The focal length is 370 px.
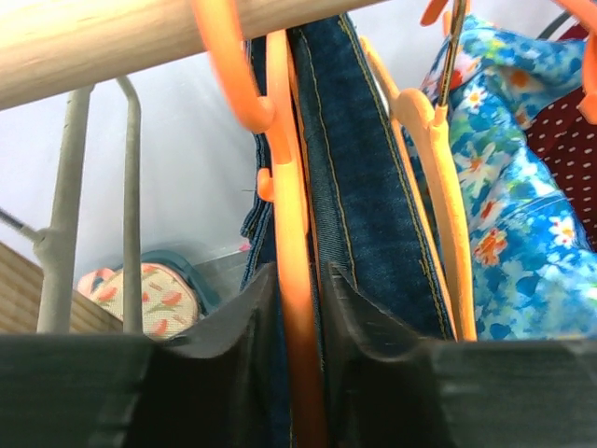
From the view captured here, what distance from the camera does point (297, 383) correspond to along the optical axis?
10.5cm

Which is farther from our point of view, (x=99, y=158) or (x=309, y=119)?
(x=99, y=158)

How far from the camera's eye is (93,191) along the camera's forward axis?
513 mm

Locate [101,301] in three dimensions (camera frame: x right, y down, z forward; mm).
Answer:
(-310, 115, 554)

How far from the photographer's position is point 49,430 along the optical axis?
0.029 meters

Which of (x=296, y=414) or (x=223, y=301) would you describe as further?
(x=223, y=301)

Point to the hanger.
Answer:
[290, 187]

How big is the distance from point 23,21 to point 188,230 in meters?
0.561

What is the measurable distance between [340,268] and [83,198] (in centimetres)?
50.8

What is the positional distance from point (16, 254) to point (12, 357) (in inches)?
6.00

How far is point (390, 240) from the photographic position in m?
0.142

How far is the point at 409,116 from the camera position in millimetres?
155

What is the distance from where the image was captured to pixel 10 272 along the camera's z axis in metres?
0.146

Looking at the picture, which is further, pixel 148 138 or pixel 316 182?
pixel 148 138

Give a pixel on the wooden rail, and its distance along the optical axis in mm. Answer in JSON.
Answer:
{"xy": [94, 48], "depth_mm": 91}

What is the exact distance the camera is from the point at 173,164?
0.513 m

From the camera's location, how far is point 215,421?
0.208 ft

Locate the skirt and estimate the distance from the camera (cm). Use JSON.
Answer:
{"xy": [364, 187], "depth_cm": 14.9}

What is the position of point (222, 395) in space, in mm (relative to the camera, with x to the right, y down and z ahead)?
(-13, 28, 59)

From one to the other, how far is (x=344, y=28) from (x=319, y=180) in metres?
0.077
